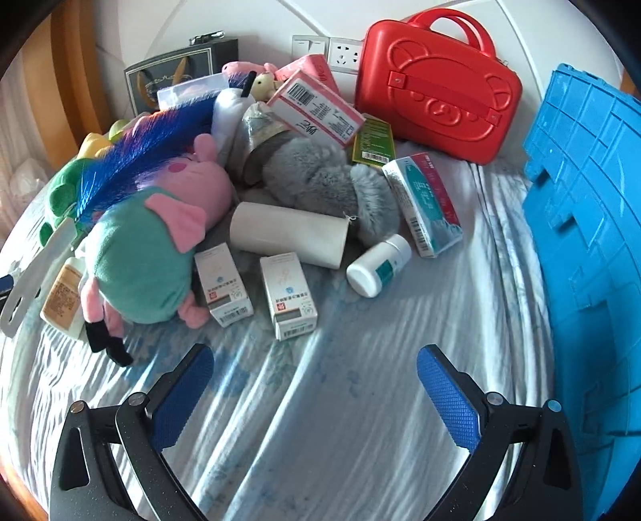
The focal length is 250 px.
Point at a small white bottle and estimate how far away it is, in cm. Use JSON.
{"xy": [378, 264], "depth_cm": 19.6}
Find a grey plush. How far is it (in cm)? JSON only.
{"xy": [320, 180], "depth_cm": 20.7}
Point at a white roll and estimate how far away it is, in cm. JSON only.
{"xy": [288, 232], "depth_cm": 20.2}
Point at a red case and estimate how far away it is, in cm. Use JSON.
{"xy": [436, 92], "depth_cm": 28.6}
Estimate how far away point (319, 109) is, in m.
0.257
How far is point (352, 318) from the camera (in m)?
0.203
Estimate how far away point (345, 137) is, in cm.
27.8
